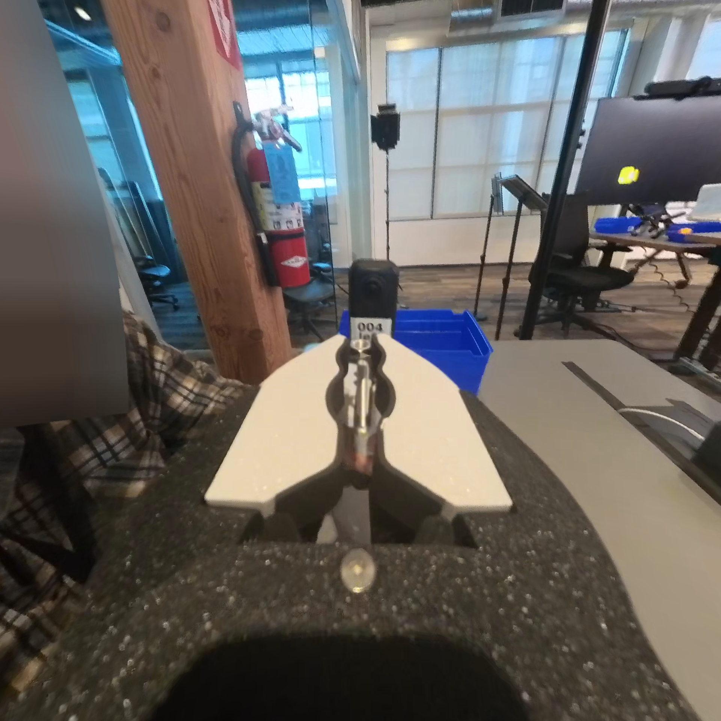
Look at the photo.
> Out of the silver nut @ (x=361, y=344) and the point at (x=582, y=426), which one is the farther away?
Looks like the point at (x=582, y=426).
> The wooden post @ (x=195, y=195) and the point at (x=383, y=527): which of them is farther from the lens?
The wooden post @ (x=195, y=195), I'd say.
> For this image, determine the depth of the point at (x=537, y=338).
95.8 inches or so.
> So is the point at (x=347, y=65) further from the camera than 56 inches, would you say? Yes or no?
Yes.
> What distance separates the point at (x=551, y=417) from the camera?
Approximately 19.6 inches.
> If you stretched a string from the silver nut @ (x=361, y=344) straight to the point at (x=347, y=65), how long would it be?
Close to 184.1 inches.
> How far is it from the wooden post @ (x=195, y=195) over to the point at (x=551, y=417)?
I'd say 32.6 inches.
